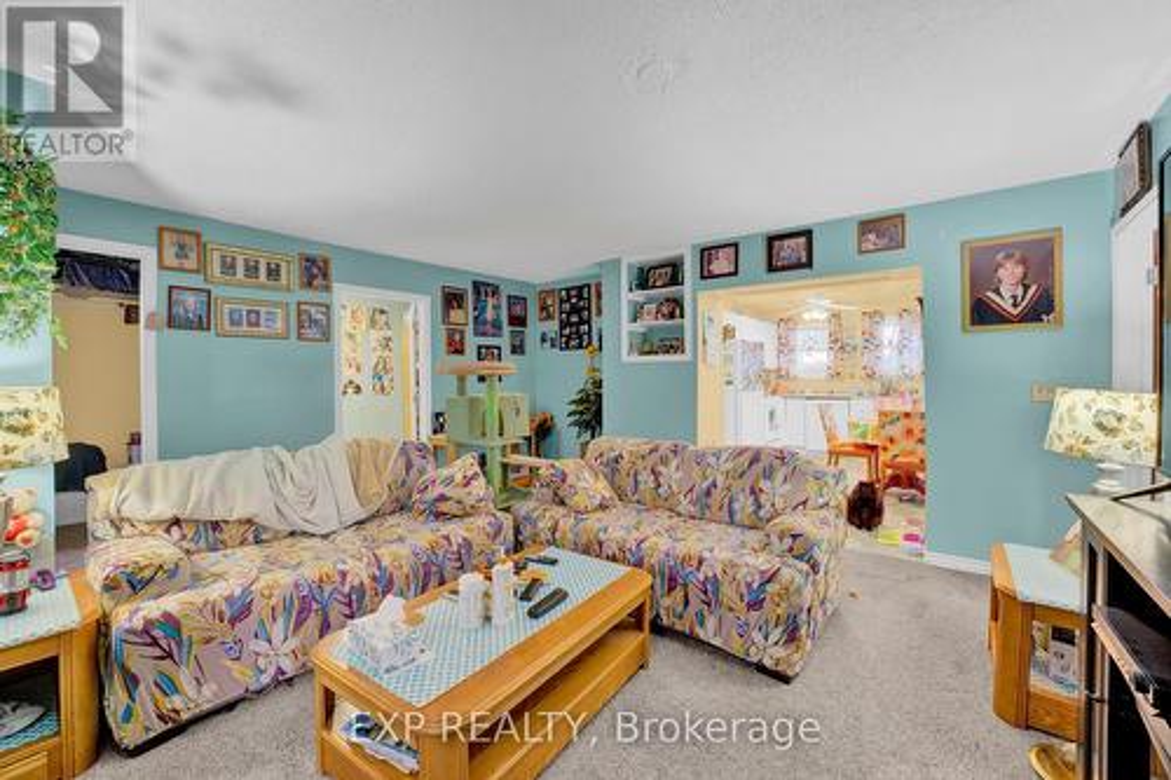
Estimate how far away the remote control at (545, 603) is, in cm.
183.3
